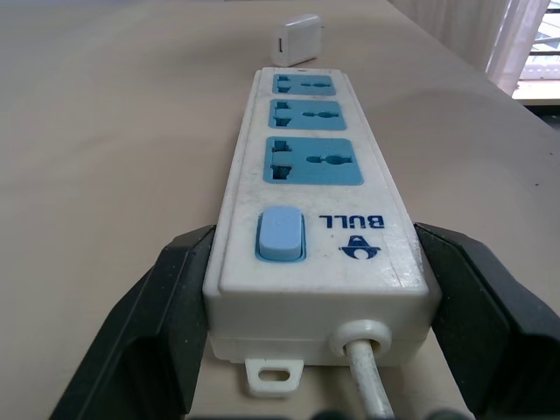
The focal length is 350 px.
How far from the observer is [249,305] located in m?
0.08

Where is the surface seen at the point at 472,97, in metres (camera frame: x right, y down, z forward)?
(0.143, -0.085, 0.254)

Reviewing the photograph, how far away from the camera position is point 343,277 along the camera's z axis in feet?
0.27

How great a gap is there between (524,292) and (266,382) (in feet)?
0.21

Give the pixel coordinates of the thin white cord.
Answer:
(366, 385)

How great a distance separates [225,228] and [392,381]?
6.4 cm

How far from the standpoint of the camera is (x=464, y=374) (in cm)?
7.1

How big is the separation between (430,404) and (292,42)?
0.27 meters

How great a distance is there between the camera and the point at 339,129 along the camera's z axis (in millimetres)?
144

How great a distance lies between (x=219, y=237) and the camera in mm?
92

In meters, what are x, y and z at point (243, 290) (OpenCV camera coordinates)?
(-0.008, 0.018, 0.078)

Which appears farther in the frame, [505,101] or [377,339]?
[505,101]

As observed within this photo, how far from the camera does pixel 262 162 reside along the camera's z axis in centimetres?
12.2

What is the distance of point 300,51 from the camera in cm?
29.4

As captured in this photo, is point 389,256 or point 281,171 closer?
point 389,256

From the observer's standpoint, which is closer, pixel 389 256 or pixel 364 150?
pixel 389 256

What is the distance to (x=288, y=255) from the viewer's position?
0.278 feet

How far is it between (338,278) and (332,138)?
7.1 cm
